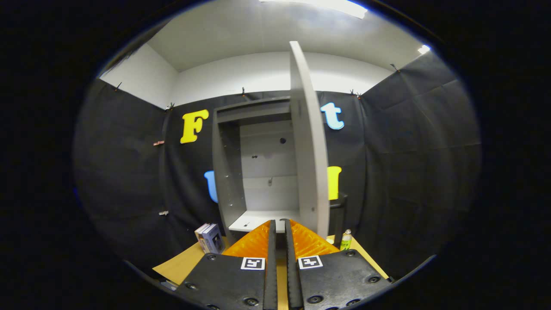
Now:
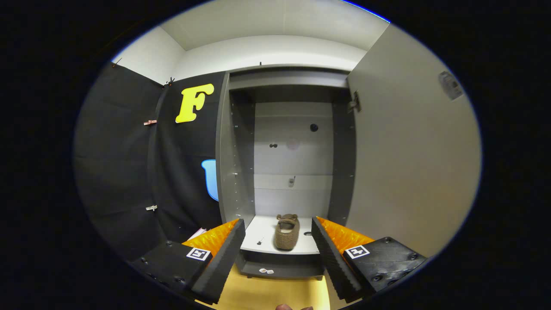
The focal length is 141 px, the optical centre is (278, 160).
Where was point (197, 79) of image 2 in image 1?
[193, 105]
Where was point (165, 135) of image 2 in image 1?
[172, 153]
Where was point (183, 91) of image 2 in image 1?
[184, 116]
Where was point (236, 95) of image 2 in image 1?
[223, 125]
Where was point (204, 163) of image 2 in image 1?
[206, 174]
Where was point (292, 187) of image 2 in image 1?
[270, 186]
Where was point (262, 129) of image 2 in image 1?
[246, 145]
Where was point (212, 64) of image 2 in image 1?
[205, 88]
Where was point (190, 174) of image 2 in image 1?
[194, 183]
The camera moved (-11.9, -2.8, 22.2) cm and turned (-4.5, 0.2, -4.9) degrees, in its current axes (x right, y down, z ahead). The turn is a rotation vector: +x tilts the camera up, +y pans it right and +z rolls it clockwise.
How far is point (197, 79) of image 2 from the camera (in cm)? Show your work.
Match in image 1: (193, 105)
Lens distortion: too large to triangulate
Depth ≈ 79.2 cm
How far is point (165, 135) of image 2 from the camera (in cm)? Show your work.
Match in image 1: (172, 153)
Lens distortion: too large to triangulate
Depth ≈ 75.0 cm
